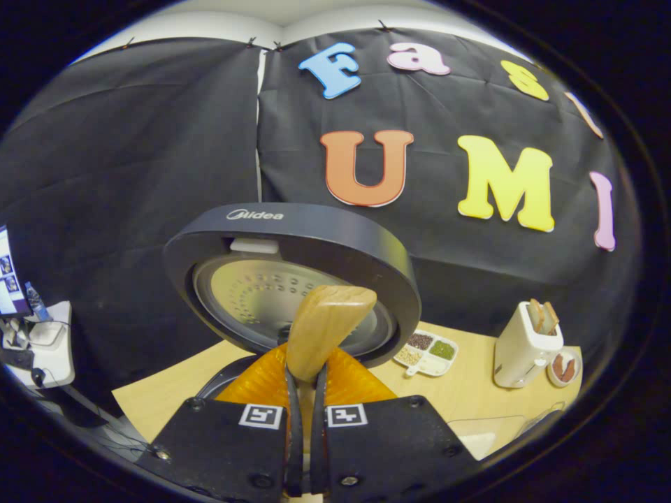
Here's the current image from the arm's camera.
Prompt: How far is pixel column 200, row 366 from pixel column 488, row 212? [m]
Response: 0.906 m

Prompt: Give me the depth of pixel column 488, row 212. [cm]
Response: 56.7 cm

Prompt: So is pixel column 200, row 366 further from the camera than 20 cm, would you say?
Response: Yes

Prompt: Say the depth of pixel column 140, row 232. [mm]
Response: 595 mm

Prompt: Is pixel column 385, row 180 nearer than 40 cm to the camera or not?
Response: No

